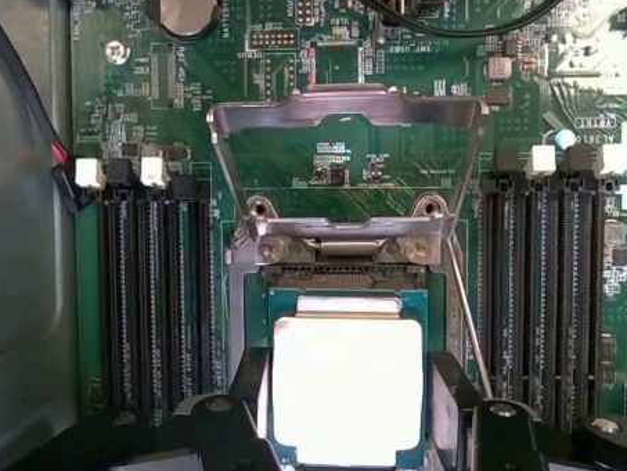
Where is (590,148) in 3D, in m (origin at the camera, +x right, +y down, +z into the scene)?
(0.079, -0.025, 0.155)

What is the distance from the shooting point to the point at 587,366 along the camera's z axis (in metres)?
0.176

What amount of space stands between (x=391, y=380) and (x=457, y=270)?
4.7 centimetres

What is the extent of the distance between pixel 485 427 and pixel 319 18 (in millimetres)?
131

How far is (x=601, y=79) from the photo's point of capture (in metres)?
0.170

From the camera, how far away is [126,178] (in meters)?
0.162

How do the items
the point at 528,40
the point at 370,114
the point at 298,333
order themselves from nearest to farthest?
the point at 370,114
the point at 298,333
the point at 528,40

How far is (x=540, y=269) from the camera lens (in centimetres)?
17.4

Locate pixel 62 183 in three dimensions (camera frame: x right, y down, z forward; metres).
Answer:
(-0.079, -0.016, 0.169)

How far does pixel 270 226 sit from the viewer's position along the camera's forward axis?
17.4 cm

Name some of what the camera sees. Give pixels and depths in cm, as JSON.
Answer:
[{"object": "socket", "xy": [341, 280], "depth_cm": 17.0}, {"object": "cpu", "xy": [349, 389], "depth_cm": 14.4}]

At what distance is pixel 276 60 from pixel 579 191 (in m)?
0.102

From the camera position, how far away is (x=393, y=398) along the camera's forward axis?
144mm

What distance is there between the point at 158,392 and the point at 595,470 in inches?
5.36

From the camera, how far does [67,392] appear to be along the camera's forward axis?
0.186 meters

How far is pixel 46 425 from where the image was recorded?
0.575 feet

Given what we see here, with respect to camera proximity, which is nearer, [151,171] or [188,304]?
[151,171]

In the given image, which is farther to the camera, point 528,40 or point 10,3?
point 528,40
